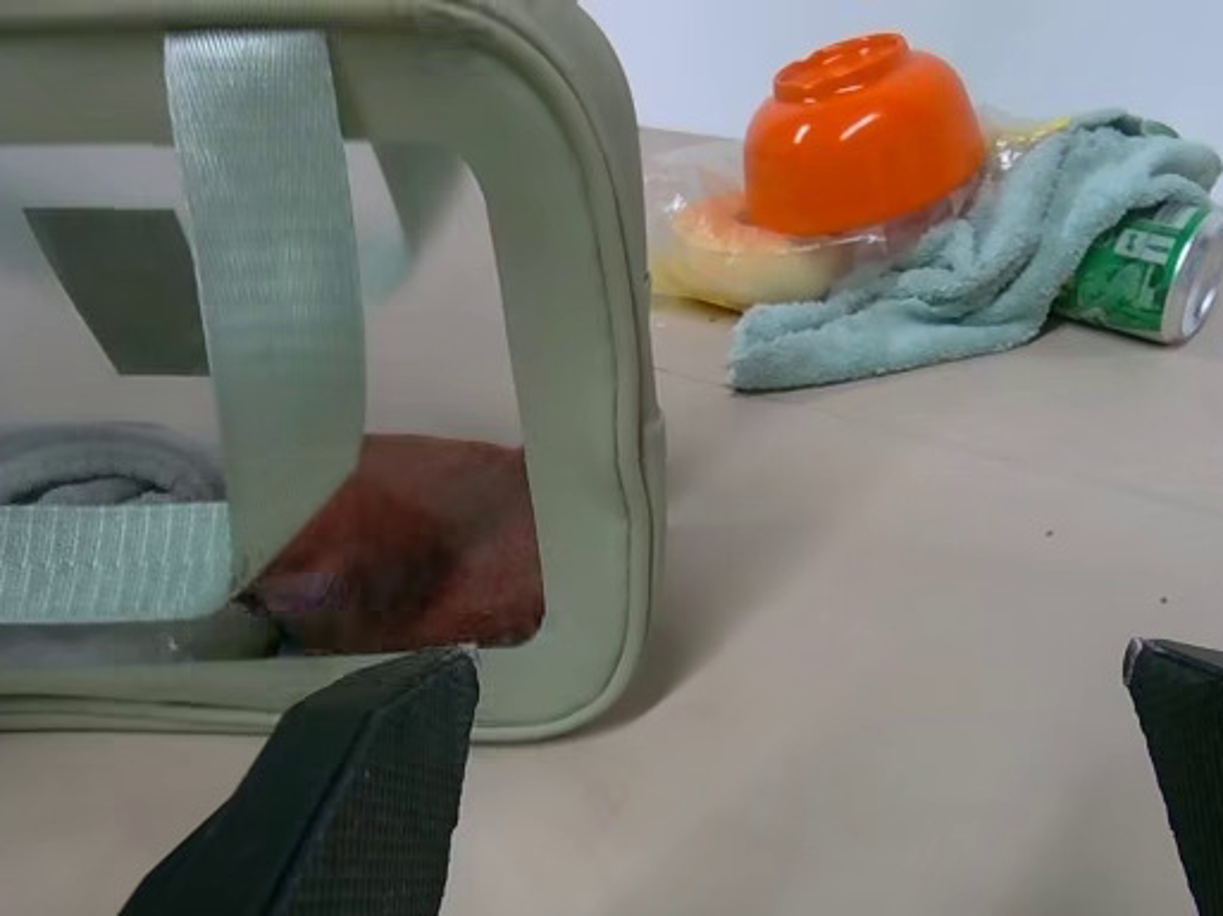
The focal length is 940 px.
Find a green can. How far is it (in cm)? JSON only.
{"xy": [1140, 265], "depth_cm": 37.8}
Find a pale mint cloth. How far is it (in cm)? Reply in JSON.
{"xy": [1012, 242], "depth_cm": 37.0}
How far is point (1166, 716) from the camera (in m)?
0.093
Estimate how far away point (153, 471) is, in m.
0.217
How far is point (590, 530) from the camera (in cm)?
19.5
